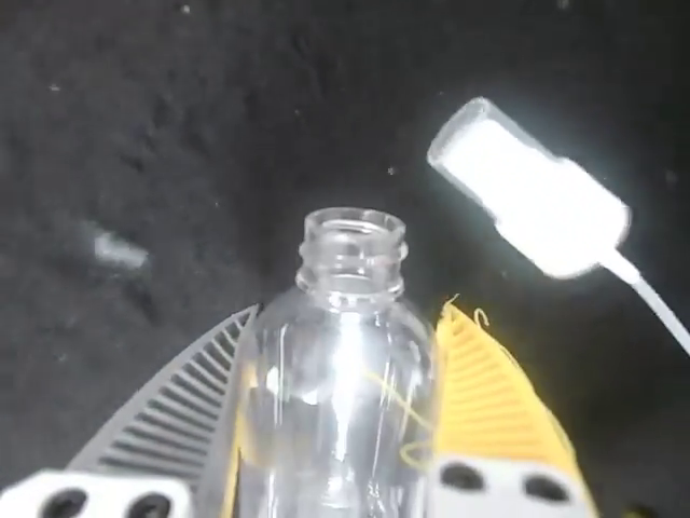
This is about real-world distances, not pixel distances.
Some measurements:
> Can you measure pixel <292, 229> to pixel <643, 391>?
~0.121 m.
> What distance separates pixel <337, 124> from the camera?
~0.120 m.
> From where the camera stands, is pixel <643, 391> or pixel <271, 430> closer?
Pixel <271, 430>.
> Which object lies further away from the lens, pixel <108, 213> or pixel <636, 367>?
Pixel <636, 367>.
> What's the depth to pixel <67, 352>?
~0.147 m.
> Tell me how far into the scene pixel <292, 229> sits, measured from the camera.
~0.131 m.
